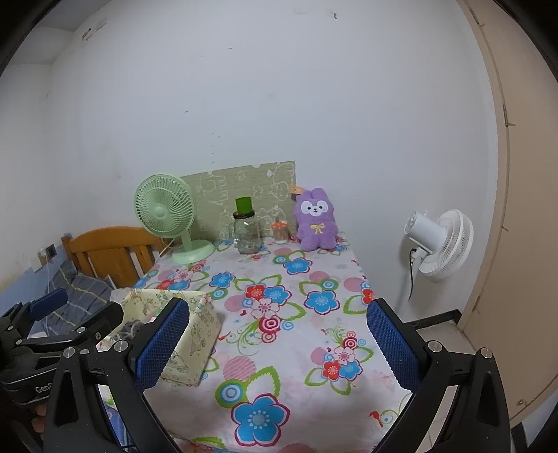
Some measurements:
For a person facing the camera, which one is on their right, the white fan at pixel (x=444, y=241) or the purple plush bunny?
The purple plush bunny.
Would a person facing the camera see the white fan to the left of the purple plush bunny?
Yes.
